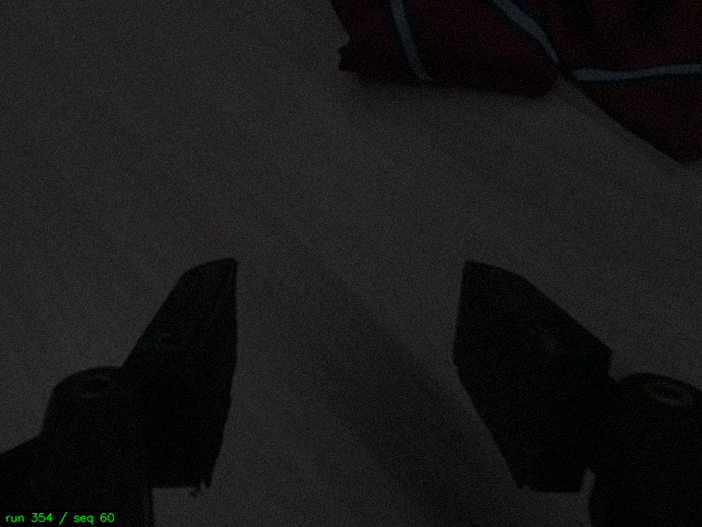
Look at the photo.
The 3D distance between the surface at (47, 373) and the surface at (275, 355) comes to 2.9in.
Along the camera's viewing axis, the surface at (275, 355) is 5.6in out.
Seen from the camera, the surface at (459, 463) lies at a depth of 5.1in.
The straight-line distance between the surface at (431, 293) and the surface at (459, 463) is 1.8in.
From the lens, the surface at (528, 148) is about 6.2in away.
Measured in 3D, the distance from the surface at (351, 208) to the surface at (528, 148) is 2.2in.
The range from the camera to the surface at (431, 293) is 5.7in.
